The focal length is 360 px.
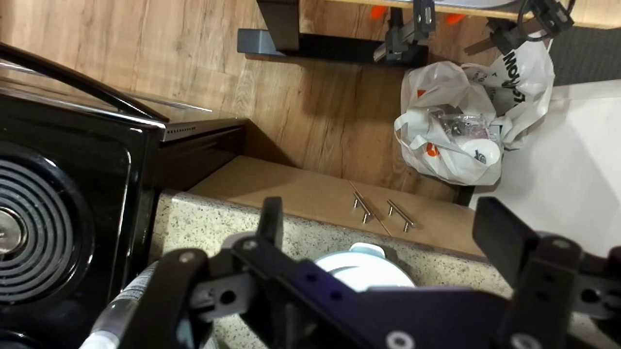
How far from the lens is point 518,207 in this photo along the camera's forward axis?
3.446ft

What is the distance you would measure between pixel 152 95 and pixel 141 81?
63 mm

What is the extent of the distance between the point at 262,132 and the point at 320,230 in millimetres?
870

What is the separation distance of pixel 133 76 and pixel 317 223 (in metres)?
1.097

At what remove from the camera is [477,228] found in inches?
6.25

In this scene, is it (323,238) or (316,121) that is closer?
(323,238)

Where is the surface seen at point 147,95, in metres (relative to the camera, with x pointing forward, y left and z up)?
(1.304, 0.607, 0.292)

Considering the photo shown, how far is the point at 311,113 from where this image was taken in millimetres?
1347

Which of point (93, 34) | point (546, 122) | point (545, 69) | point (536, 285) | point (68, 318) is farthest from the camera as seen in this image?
point (93, 34)

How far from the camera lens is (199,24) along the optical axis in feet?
4.191

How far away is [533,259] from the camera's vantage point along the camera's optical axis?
0.103 metres

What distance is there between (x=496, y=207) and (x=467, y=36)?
1.383m

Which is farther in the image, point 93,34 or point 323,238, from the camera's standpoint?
point 93,34

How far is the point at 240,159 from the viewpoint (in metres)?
1.228

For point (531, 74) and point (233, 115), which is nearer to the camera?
point (531, 74)

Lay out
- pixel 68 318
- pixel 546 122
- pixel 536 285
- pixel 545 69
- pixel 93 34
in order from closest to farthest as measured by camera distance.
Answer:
pixel 536 285 < pixel 68 318 < pixel 545 69 < pixel 546 122 < pixel 93 34

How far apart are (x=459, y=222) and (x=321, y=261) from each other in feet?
2.013

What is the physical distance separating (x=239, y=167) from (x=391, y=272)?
0.683 meters

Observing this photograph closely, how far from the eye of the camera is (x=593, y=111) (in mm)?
868

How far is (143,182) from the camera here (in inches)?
18.94

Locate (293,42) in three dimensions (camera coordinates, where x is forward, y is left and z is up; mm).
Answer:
(1101, 60, 410)

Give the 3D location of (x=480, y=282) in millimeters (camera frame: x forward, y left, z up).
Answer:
(566, -267, -171)

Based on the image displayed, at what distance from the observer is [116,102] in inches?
19.82
